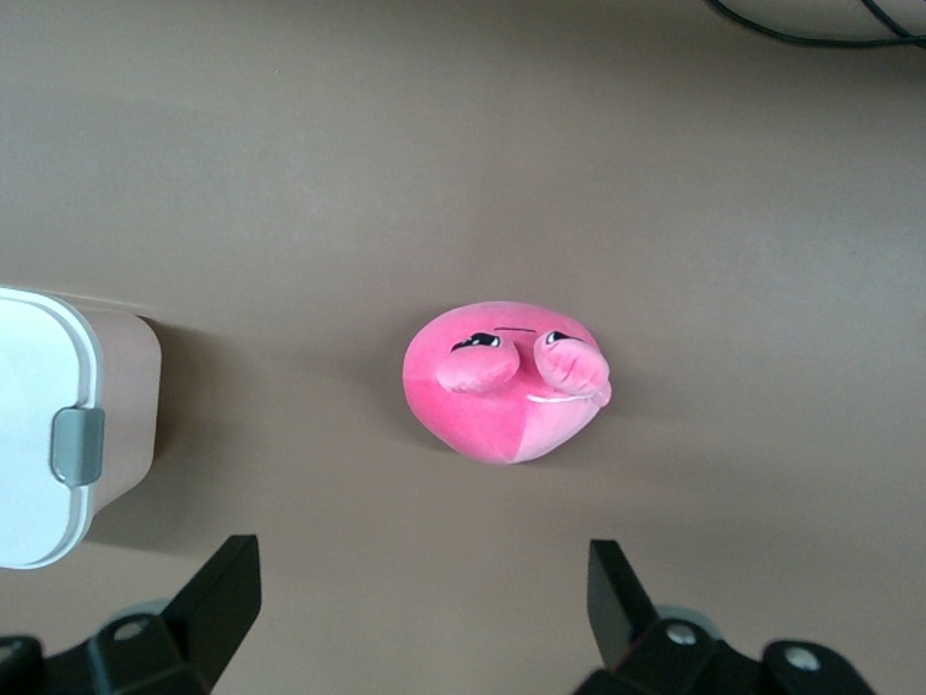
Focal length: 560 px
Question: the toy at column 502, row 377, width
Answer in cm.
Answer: 16.3

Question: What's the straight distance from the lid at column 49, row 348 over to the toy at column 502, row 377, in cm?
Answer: 36.3

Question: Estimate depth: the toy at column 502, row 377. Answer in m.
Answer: 0.403

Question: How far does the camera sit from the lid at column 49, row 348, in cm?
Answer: 44.5

